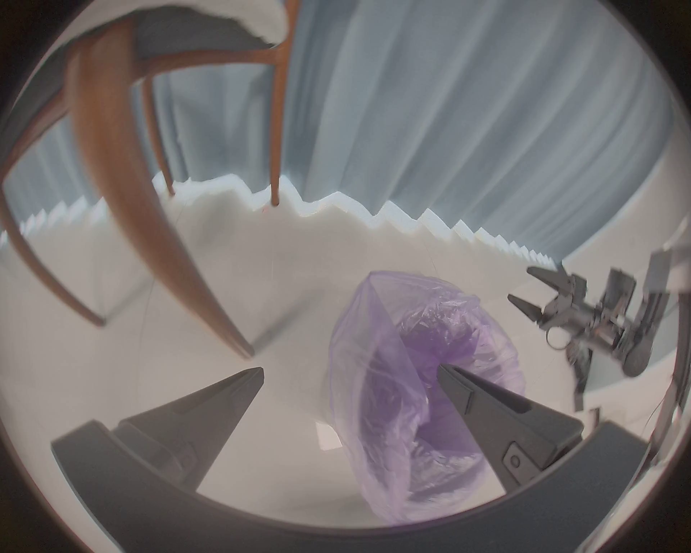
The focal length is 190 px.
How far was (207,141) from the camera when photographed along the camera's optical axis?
1.085 ft

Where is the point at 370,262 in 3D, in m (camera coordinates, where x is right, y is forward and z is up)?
(0.070, 0.517, 0.041)

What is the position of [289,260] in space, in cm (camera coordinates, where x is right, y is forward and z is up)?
(-13.7, 44.1, 4.1)

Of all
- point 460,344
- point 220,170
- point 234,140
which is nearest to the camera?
point 460,344

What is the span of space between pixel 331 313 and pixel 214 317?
280mm

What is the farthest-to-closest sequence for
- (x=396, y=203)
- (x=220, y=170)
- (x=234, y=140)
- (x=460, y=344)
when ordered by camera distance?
(x=396, y=203) → (x=220, y=170) → (x=234, y=140) → (x=460, y=344)

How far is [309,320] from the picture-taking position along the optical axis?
0.386 metres

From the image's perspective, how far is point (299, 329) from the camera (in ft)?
1.216

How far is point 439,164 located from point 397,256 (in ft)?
1.024

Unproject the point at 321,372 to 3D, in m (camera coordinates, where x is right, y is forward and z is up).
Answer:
(-0.049, 0.341, -0.190)

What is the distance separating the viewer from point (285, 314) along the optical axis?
0.377 metres

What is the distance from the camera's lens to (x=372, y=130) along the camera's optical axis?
40.3cm

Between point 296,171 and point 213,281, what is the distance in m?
0.372

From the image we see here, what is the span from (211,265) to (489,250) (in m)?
1.151

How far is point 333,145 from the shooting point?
0.400 m

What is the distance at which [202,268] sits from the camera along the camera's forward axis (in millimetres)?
358

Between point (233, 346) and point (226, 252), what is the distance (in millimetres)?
260

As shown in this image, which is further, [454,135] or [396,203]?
[396,203]

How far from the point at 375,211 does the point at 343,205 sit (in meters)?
0.112

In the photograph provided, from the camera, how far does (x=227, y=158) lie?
0.403 m

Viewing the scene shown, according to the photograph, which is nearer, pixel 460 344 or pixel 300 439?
pixel 460 344

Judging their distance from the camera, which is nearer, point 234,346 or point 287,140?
point 234,346

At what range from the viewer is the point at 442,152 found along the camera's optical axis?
438 mm
